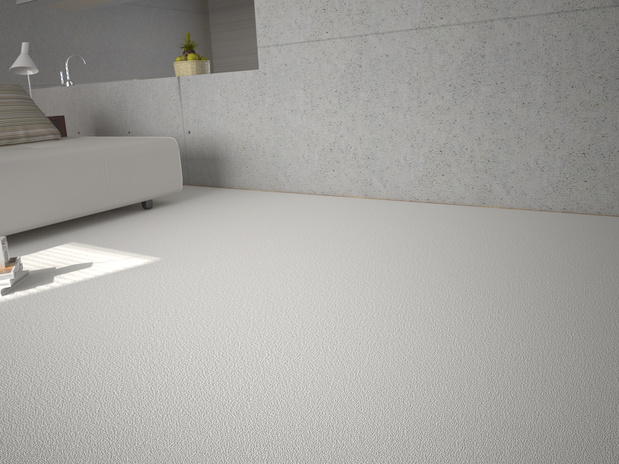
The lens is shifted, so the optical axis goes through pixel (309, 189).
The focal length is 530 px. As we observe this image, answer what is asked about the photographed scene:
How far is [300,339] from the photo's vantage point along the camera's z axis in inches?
70.6

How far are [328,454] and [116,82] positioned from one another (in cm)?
490

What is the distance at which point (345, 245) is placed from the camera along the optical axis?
2839mm

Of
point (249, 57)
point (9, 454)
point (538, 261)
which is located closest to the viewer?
point (9, 454)

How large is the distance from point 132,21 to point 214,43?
178 cm

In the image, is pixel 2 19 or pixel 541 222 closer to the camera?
pixel 541 222

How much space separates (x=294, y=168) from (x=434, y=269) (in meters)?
2.14

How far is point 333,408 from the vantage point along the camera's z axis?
1.40m

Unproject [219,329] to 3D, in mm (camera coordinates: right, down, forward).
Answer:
(-320, 501, 1906)

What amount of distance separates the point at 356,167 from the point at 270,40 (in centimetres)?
124

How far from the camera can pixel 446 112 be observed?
358 cm

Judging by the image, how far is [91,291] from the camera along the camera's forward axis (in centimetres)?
236

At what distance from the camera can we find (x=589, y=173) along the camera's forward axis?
3.17 meters

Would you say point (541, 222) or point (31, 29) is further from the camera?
point (31, 29)

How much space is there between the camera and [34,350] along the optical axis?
183 centimetres

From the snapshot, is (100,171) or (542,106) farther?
(100,171)

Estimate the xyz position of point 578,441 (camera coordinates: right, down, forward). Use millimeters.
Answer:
(613, 576, 1217)

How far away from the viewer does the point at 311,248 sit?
2831mm

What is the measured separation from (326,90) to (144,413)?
3.01 metres

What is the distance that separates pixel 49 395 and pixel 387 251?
65.3 inches

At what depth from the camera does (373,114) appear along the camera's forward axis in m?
3.87

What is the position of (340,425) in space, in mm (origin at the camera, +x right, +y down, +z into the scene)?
(77, 586, 1326)

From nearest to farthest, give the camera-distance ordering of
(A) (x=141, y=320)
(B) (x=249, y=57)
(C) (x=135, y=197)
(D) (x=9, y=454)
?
(D) (x=9, y=454)
(A) (x=141, y=320)
(C) (x=135, y=197)
(B) (x=249, y=57)
